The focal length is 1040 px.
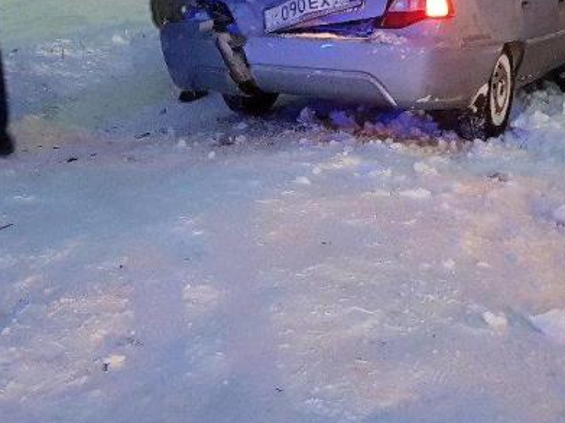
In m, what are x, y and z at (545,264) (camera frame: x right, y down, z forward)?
(0.91, 0.18, 3.59)

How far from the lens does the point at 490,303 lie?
3277mm

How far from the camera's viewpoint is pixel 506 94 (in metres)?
5.71

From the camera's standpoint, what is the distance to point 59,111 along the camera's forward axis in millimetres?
6384

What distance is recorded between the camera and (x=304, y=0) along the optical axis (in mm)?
5135

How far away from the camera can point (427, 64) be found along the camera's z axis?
5.00 metres

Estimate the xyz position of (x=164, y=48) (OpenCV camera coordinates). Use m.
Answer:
(-0.66, -0.91, 5.75)

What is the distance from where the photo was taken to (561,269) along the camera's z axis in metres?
3.58

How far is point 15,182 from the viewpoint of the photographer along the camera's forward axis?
455cm

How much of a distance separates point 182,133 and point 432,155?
5.42 feet

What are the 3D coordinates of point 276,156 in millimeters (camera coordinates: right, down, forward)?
(-26, -252, 4704)

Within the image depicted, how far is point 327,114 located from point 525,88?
1534mm

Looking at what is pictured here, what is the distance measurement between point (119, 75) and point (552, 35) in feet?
9.85

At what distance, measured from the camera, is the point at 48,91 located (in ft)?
22.4

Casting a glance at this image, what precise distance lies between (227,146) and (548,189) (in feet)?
5.76

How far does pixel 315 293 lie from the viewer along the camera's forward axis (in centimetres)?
329
